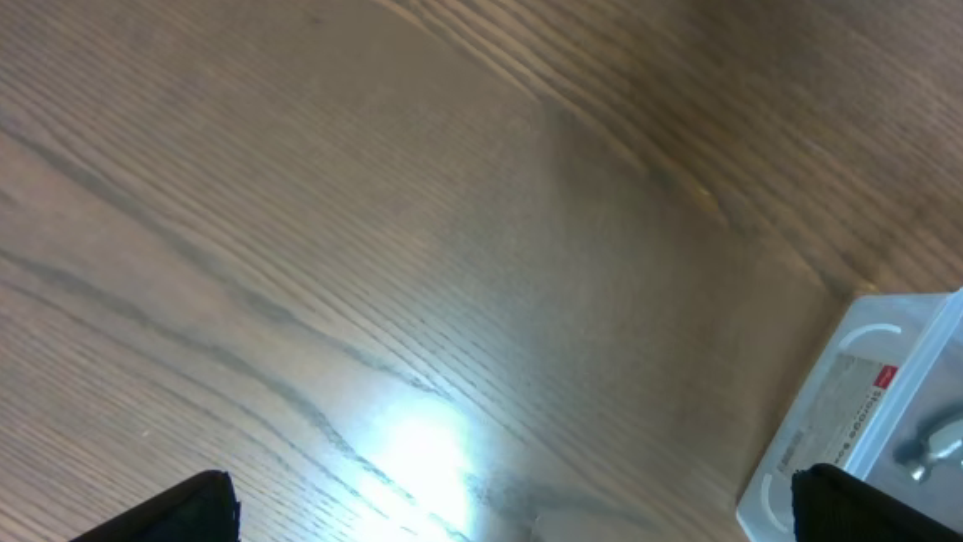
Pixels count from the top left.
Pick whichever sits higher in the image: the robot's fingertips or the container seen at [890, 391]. the container seen at [890, 391]
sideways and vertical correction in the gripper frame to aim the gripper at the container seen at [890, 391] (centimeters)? 16.1 cm right, 7.2 cm down
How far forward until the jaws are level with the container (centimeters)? 13.1 cm
